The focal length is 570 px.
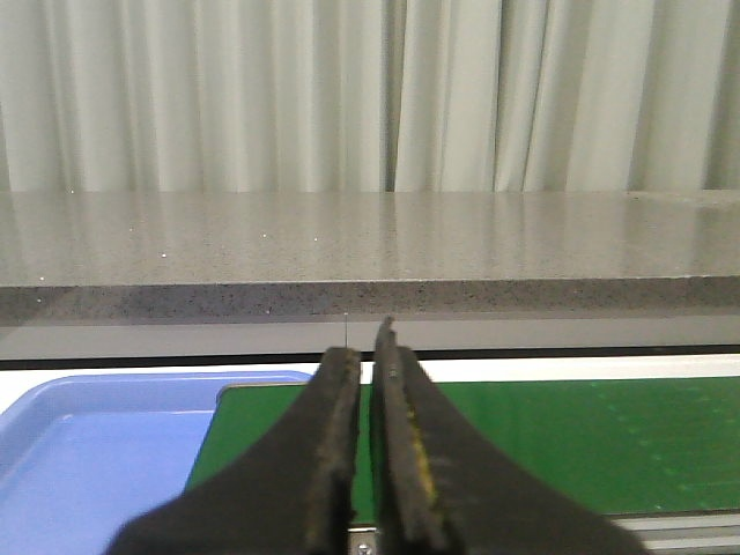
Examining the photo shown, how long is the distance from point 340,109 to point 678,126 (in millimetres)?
727

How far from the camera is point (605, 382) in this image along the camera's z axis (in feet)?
1.465

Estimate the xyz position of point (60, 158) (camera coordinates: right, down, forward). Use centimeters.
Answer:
(-65.1, -19.5, 119.9)

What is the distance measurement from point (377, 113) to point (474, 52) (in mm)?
227

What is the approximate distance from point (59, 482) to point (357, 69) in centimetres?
93.0

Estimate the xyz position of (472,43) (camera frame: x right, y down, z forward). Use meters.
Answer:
(0.201, -0.414, 1.133)

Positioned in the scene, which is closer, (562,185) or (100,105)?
(100,105)

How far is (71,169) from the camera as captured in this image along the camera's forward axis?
1202 millimetres

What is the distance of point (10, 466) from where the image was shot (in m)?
0.443

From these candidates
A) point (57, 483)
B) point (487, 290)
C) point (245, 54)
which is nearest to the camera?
point (57, 483)

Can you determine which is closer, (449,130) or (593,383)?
(593,383)

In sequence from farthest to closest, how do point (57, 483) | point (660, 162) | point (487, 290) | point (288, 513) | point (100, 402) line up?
point (660, 162)
point (487, 290)
point (100, 402)
point (57, 483)
point (288, 513)

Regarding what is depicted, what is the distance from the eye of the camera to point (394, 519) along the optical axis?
0.077m

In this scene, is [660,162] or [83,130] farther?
[660,162]

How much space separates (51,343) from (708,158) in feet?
4.117

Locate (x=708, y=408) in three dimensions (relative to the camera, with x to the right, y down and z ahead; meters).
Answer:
(0.240, 0.112, 0.407)

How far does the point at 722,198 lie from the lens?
111.6 cm

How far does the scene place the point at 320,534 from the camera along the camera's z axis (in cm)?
6.1

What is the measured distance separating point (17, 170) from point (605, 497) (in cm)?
123.2

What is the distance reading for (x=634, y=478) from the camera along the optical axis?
0.334 metres

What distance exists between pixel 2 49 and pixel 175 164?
0.374 m

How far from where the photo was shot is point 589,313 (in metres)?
0.630

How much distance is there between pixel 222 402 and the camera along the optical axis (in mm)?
417
